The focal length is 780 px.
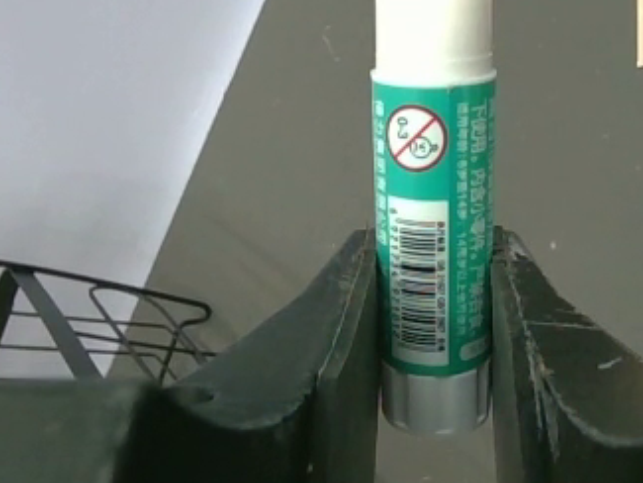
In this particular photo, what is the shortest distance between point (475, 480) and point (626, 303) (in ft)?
0.402

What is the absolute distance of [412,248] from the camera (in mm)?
121

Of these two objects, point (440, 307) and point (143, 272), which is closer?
point (440, 307)

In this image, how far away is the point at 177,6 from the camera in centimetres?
71.9

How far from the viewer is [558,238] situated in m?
0.398

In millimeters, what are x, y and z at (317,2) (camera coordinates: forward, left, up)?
(648, 4, 203)

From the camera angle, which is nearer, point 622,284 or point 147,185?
point 622,284

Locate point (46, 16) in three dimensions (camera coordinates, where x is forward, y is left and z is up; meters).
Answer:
(0.668, 0.230, 0.190)

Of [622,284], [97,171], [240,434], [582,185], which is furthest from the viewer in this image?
[97,171]

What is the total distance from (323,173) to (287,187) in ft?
0.140

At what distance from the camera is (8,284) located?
572 mm

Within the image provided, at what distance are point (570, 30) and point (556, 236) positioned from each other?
122 mm

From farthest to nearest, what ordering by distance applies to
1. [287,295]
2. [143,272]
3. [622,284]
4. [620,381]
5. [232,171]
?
1. [143,272]
2. [232,171]
3. [287,295]
4. [622,284]
5. [620,381]

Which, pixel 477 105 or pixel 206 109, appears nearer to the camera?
pixel 477 105

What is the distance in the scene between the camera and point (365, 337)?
0.109 meters

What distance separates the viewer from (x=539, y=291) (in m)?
0.108

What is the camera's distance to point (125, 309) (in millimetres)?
779

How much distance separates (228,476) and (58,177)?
2.333 feet

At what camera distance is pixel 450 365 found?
12.6 centimetres

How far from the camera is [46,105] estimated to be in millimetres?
695

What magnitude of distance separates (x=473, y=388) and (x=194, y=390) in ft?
0.207

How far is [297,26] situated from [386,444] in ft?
1.202

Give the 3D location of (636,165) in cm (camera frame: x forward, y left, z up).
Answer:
(36.9, -15.7, 3.7)
